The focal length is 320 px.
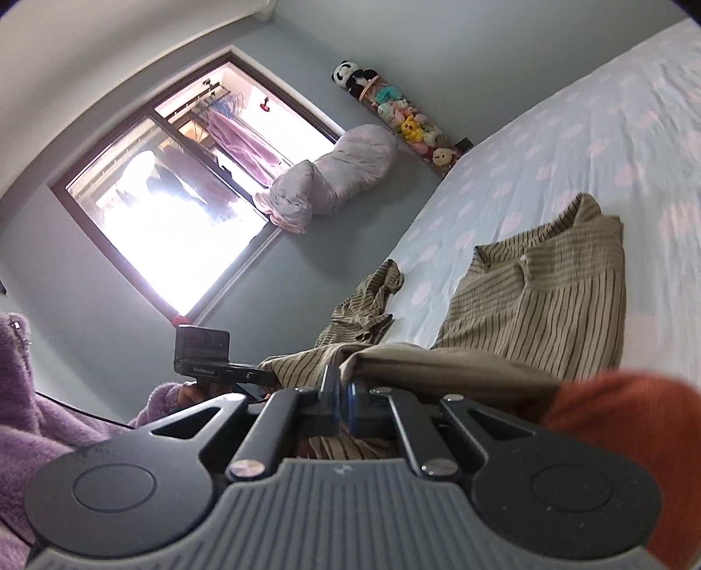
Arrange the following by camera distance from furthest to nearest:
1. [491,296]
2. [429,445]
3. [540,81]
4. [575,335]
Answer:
[540,81], [491,296], [575,335], [429,445]

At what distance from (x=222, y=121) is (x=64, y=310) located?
6.457ft

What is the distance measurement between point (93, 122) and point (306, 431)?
2.338 metres

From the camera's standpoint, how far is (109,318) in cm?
143.0

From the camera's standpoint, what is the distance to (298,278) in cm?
182.4

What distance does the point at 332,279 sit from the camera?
1887 millimetres

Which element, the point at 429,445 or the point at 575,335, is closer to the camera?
the point at 429,445

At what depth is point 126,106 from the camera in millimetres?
1492

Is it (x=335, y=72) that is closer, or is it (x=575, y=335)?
(x=575, y=335)

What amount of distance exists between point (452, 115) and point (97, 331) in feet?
8.579

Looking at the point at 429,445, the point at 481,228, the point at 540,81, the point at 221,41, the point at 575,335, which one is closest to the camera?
the point at 429,445

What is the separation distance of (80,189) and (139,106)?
0.671m

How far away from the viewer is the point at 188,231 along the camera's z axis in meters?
1.753

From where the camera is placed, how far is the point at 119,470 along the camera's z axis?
0.047 meters

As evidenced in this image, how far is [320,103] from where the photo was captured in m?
2.060

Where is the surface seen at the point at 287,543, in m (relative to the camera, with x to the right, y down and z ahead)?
(-0.009, 0.038, 0.039)

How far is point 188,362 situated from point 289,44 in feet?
8.514

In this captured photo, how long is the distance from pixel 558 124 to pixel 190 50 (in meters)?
2.363

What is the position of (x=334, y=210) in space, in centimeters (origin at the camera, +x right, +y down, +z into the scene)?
(-5.9, -48.6, 188.0)

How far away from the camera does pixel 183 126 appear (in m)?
1.972

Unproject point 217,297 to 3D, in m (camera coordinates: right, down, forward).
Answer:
(-0.685, 0.023, 1.681)

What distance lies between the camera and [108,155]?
1.555 m
